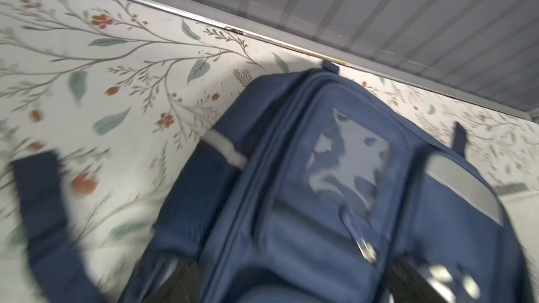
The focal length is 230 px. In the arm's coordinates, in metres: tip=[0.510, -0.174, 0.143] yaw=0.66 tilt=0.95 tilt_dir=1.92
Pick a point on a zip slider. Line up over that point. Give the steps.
Zip slider: pixel (350, 221)
Spot straight below the gripper: (245, 263)
Gap right in the image ~ 0.089 m
Gap up in the image ~ 0.028 m
Image right, in the arm's axes = (cos(yaw), sin(yaw)) = (cos(0.66), sin(0.66)) = (0.790, 0.613)
Image up, in the arm's axes = (-sin(yaw), cos(yaw)) = (-0.613, 0.790)
Move = gap right * image right + gap up * image up = 0.089 * (0.790, 0.613) + 0.028 * (-0.613, 0.790) = (0.053, 0.077) m
Target = tip + move = (0.510, -0.174) + (0.053, 0.077) = (0.563, -0.097) m
Distance to move = sqrt(0.053**2 + 0.077**2) = 0.093 m
Already lined up (within 0.02 m)? 0.093 >= 0.02, so no
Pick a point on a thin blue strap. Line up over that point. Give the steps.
Thin blue strap: pixel (67, 287)
Spot straight below the gripper: (245, 263)
Gap right in the image ~ -0.109 m
Gap up in the image ~ -0.013 m
Image right, in the arm's axes = (cos(yaw), sin(yaw)) = (cos(0.66), sin(0.66)) = (0.790, 0.613)
Image up, in the arm's axes = (-sin(yaw), cos(yaw)) = (-0.613, 0.790)
Move = gap right * image right + gap up * image up = -0.109 * (0.790, 0.613) + (-0.013) * (-0.613, 0.790) = (-0.078, -0.077) m
Target = tip + move = (0.510, -0.174) + (-0.078, -0.077) = (0.432, -0.251) m
Distance to move = sqrt((-0.078)**2 + (-0.077)**2) = 0.110 m
Already lined up (within 0.02 m)? 0.110 >= 0.02, so no
